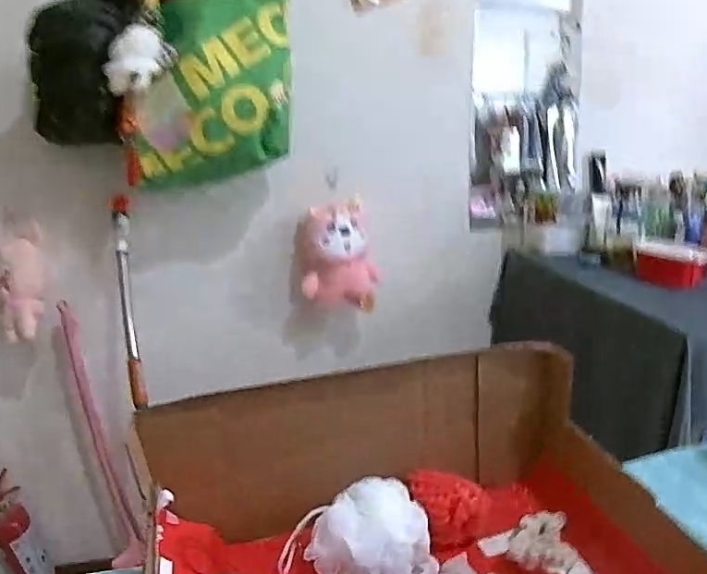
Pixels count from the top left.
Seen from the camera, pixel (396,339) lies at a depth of 142.4 cm.
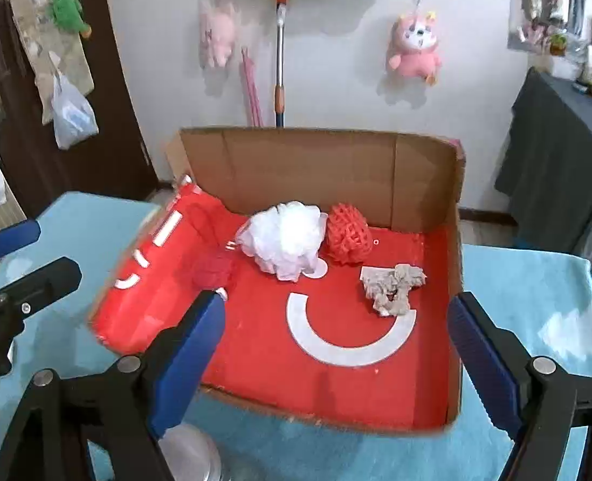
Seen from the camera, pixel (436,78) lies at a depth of 99.0 cm.
